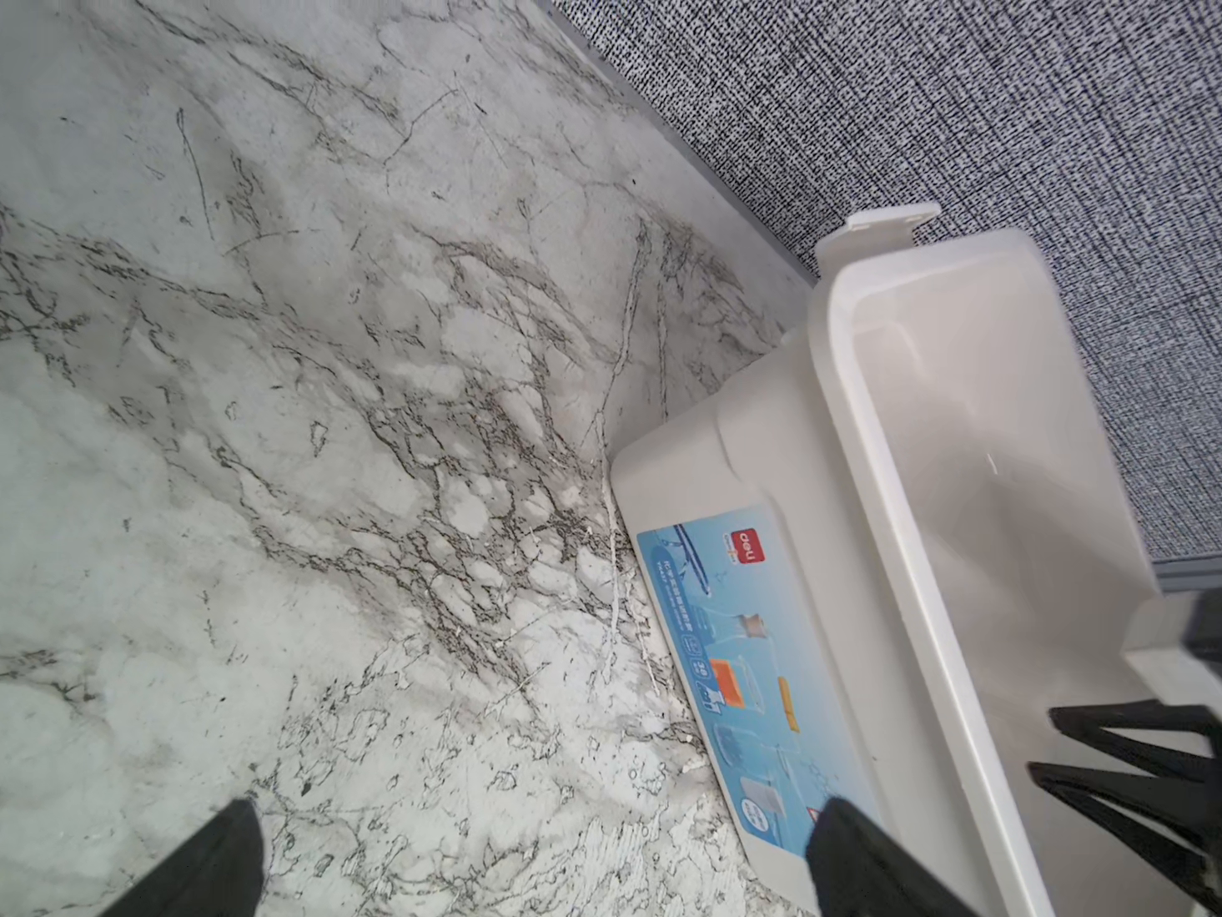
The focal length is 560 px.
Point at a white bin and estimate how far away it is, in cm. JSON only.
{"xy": [880, 519], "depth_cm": 19.5}
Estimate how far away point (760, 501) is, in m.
0.25
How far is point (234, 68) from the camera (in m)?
0.28
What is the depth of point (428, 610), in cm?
28.4
